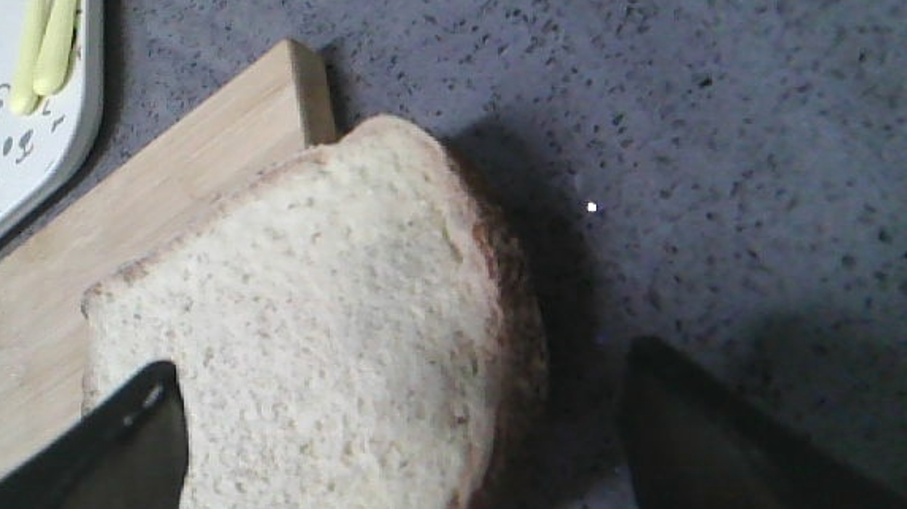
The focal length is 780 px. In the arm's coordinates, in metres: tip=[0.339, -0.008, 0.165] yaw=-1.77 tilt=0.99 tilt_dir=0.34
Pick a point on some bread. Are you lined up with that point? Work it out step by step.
Bread: at (322, 340)
Where the gripper would land if lowered vertically: (536, 435)
Gap right in the picture ≈ -0.048 m
Gap up in the picture ≈ 0.025 m
Picture right, in the arm's axes = (cos(yaw), sin(yaw)) = (cos(-1.77), sin(-1.77)) = (-0.198, -0.980)
Picture up, in the arm's axes = (-sin(yaw), cos(yaw)) = (0.980, -0.198)
Move = gap right * picture right + gap up * picture up = -0.048 * (-0.198, -0.980) + 0.025 * (0.980, -0.198) = (0.034, 0.042) m
Target = tip + move = (0.339, -0.008) + (0.034, 0.042) = (0.373, 0.034) m
Length of the move = sqrt(0.034^2 + 0.042^2) = 0.054 m
Lined up (within 0.02 m)? 0.054 >= 0.02, so no
